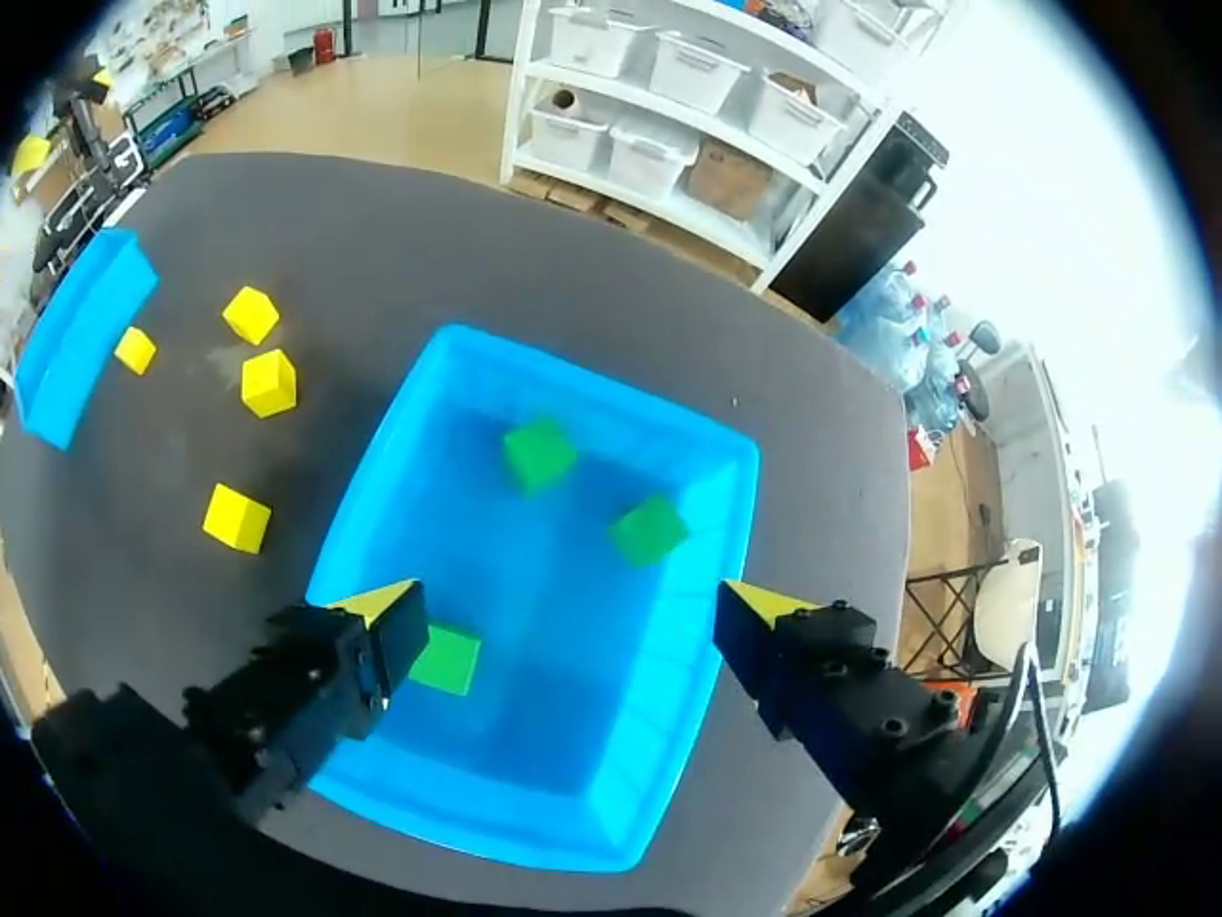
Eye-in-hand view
1. Which side of the photo, bottom or top, should a crop start from so that the sharp-edged yellow cube at (252, 316) disappears before the green cube at (652, 530)?
top
2. Counting pixel columns from the left edge, does the sharp-edged yellow cube at (252, 316) come before the middle column?
yes
3. Turn the picture a quarter turn clockwise: would the green cube at (652, 530) be above or below the sharp-edged yellow cube at (252, 316)?
below
